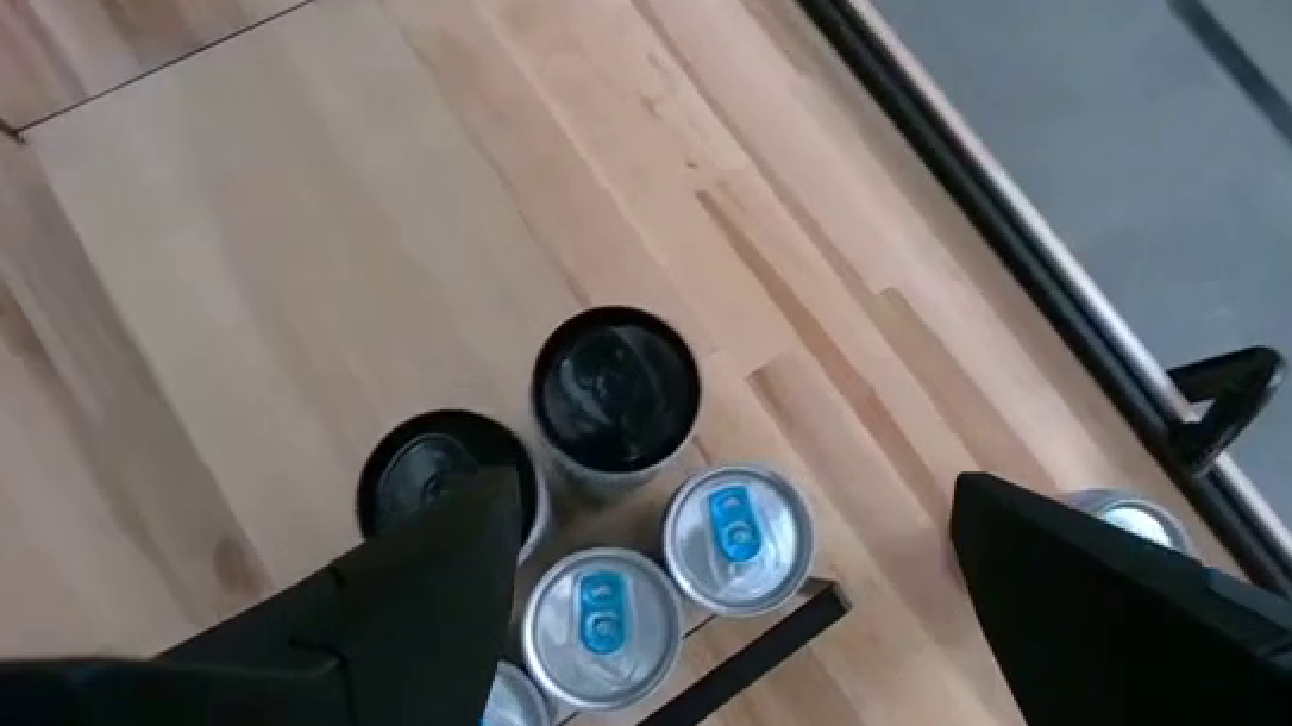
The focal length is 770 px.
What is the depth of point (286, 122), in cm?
41.4
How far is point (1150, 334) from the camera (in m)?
1.459
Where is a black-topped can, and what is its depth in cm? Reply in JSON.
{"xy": [612, 377], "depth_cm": 24.9}
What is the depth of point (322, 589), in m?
0.069
